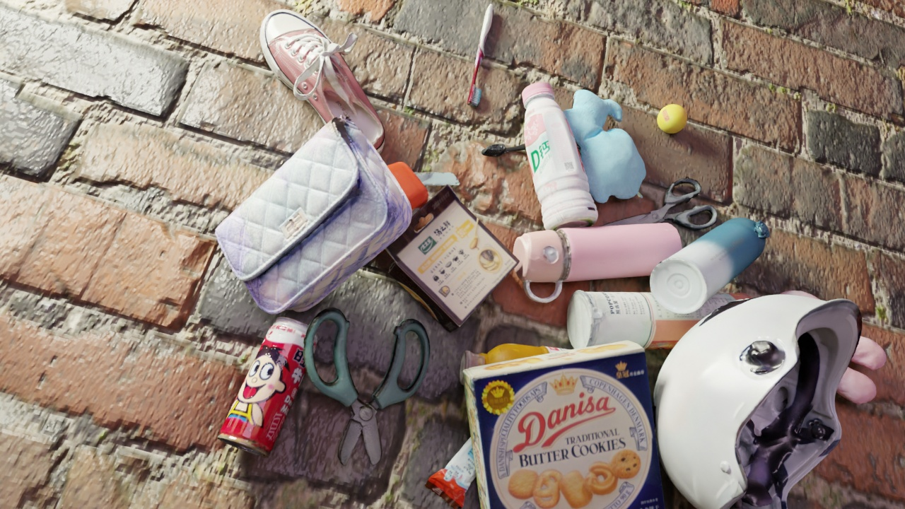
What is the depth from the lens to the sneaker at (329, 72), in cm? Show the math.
Opposite edges: (261, 24), (384, 131)
Physical size across the line of sight ≈ 20.3 cm
Size in the image = √((384 − 261)² + (131 − 24)²) = 163 px
Focal length ≈ 650 px
Distance from the camera = focal length × physical size / size in the image = 650 × 20.3 / 163 = 81.0 cm
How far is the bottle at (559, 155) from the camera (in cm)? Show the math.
Opposite edges: (538, 81), (573, 226)
Physical size across the line of sight ≈ 19.0 cm
Size in the image = √((573 − 538)² + (226 − 81)²) = 149 px
Distance from the camera = focal length × physical size / size in the image = 650 × 19.0 / 149 = 82.9 cm
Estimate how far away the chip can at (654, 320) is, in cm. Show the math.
Opposite edges: (570, 298), (747, 298)
Physical size across the line of sight ≈ 20.9 cm
Size in the image = 747 − 570 = 177 px
Distance from the camera = focal length × physical size / size in the image = 650 × 20.9 / 177 = 76.8 cm
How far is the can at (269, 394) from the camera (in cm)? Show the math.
Opposite edges: (299, 320), (240, 448)
Physical size across the line of sight ≈ 14.3 cm
Size in the image = √((299 − 240)² + (448 − 320)²) = 141 px
Distance from the camera = focal length × physical size / size in the image = 650 × 14.3 / 141 = 65.9 cm
